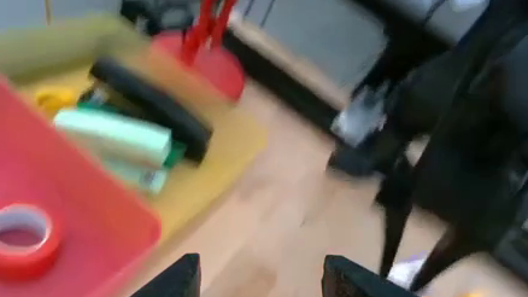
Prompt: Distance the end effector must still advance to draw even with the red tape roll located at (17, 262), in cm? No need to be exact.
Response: Approximately 15 centimeters.

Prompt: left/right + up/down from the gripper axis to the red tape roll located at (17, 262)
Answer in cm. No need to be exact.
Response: Move the gripper 16 centimeters to the left and 8 centimeters down.

